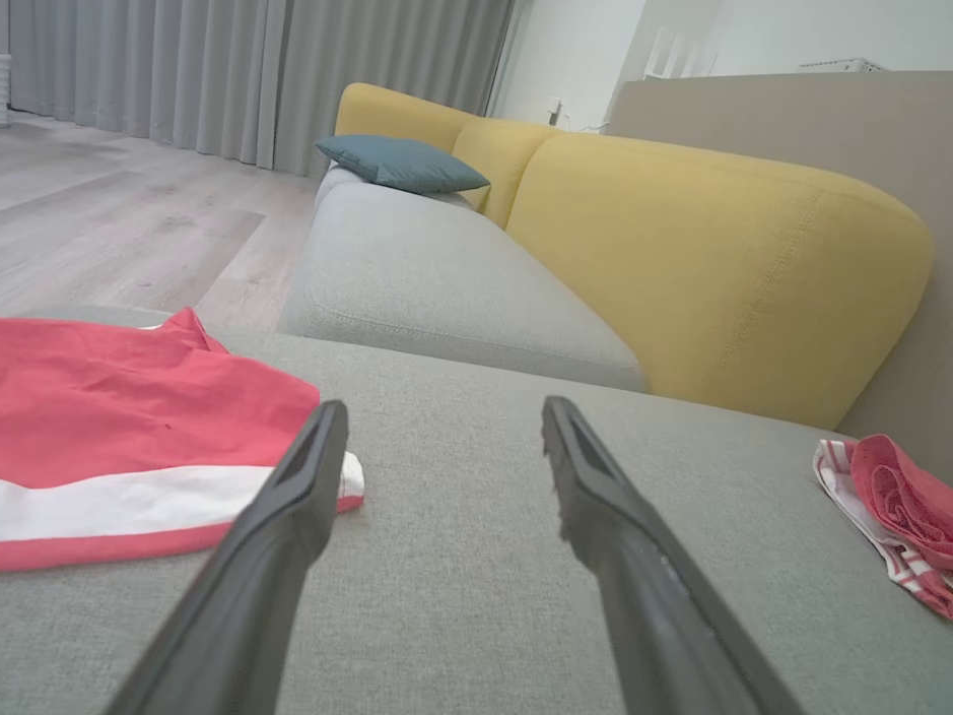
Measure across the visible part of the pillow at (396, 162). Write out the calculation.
Real size ≈ 64.6 cm
Endpoints: (316, 144), (488, 183)
Apparent size = √((488 − 316)² + (183 − 144)²) = 176 px
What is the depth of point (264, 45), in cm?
313.3
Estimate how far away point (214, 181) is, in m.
2.677
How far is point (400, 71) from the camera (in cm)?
335.3
